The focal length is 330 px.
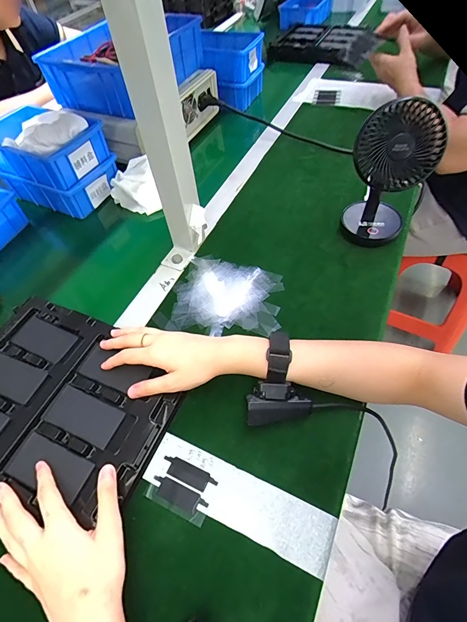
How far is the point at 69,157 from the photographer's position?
55.0cm

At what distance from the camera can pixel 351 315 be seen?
18.39 inches

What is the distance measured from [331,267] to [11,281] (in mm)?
584

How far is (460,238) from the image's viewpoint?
104.9 centimetres

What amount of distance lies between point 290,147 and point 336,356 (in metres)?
0.557

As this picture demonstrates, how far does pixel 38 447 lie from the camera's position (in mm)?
356

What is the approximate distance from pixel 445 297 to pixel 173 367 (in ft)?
6.603

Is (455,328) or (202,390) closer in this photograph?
(202,390)

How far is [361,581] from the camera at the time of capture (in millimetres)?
406

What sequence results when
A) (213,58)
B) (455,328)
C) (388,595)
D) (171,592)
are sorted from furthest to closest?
(455,328)
(213,58)
(388,595)
(171,592)

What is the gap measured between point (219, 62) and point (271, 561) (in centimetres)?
90.9

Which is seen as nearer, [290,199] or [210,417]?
[210,417]

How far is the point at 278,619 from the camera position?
0.926ft

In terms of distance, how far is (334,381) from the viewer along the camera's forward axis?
36.0 centimetres

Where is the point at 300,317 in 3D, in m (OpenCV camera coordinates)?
(0.094, 0.009, 0.463)

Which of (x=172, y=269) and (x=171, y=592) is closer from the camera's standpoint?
(x=171, y=592)

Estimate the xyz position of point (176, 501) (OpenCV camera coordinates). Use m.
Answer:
(-0.059, 0.196, 0.339)

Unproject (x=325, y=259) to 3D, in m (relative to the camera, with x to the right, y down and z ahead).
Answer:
(0.146, -0.081, 0.519)

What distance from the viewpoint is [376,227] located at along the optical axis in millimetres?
544

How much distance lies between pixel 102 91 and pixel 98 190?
0.584ft

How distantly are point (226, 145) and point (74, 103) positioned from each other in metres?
0.378

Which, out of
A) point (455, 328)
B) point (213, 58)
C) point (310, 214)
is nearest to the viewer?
point (310, 214)

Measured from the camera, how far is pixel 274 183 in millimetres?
643
